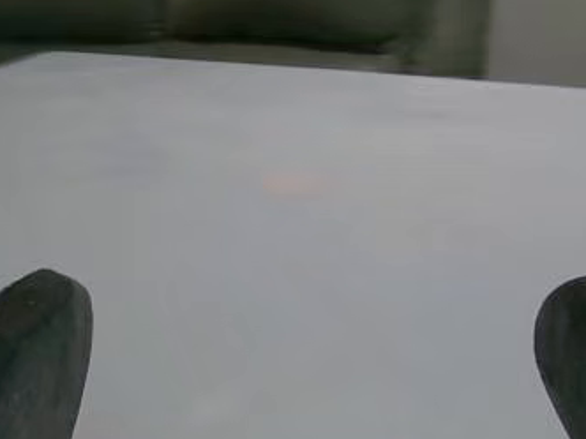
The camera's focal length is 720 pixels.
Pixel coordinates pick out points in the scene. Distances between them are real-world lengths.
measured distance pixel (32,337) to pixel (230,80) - 34 inches
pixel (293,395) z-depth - 10 inches
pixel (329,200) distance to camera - 17 inches
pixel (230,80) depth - 36 inches
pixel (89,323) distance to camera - 4 inches
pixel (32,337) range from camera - 3 inches
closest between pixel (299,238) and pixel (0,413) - pixel (0,413)
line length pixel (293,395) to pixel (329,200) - 8 inches
